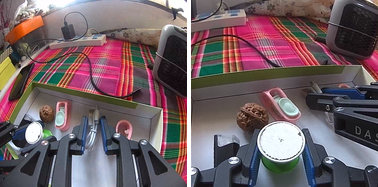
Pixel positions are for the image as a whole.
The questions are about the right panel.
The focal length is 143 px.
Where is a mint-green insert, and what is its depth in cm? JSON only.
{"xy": [281, 106], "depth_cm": 13.6}
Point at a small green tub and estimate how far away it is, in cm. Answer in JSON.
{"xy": [280, 165], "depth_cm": 9.6}
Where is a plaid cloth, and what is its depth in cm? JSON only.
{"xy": [244, 50], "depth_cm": 23.3}
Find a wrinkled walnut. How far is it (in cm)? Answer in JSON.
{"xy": [252, 116], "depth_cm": 12.3}
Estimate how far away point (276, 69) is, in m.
0.154
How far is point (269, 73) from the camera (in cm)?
15.5
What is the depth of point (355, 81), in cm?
20.6
